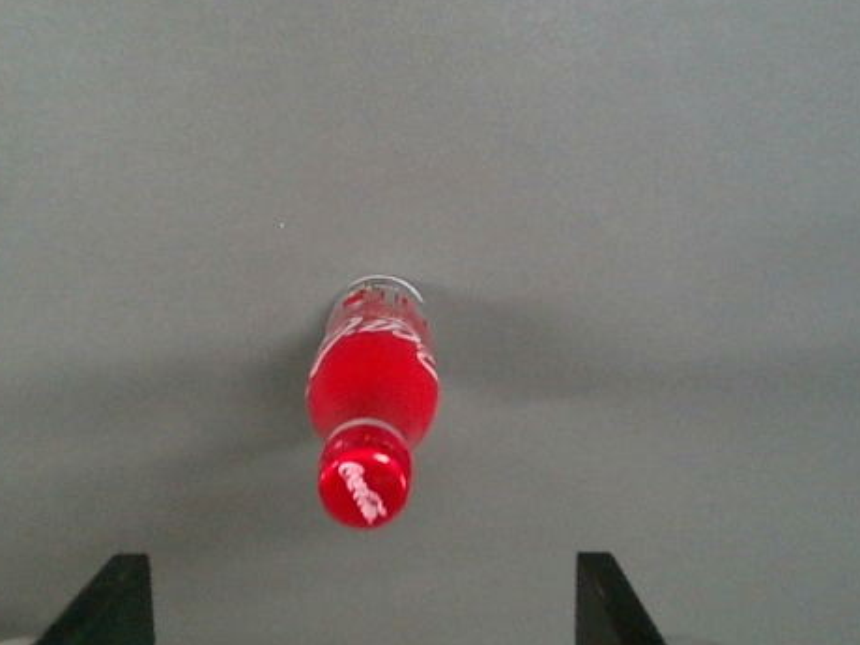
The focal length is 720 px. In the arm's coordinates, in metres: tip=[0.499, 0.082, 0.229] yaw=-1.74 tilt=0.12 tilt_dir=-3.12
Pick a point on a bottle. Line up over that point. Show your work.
Bottle: pixel (374, 374)
Where the gripper would land: (362, 471)
Gap right in the image ≈ 0.003 m
Gap up in the image ≈ 0.010 m
Image right, in the arm's axes = (cos(yaw), sin(yaw)) = (cos(-1.74), sin(-1.74)) = (-0.168, -0.986)
Image up, in the arm's axes = (-sin(yaw), cos(yaw)) = (0.986, -0.168)
Move = gap right · image right + gap up · image up = 0.003 · (-0.168, -0.986) + 0.010 · (0.986, -0.168) = (0.009, -0.005) m
Goal = tip + move = (0.499, 0.082) + (0.009, -0.005) = (0.508, 0.077) m
Length of the move = √(0.009² + (-0.005)²) = 0.010 m
Lined up before moving (within 0.02 m)? 0.010 < 0.02, so yes
